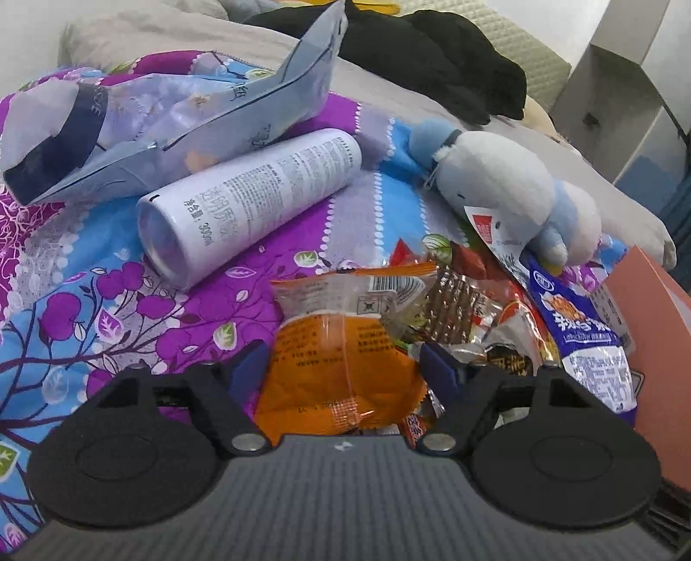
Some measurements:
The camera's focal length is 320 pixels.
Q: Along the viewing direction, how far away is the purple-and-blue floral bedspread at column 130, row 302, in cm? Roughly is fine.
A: Somewhere near 15cm.
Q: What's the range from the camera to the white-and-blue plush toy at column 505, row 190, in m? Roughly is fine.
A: It's 0.27m away.
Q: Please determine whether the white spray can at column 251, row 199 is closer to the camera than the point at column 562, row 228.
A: Yes
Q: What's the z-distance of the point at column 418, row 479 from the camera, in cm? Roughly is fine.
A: 5cm.
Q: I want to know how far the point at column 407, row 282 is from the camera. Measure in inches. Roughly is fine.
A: 7in from the camera.
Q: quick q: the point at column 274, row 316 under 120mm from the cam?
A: No
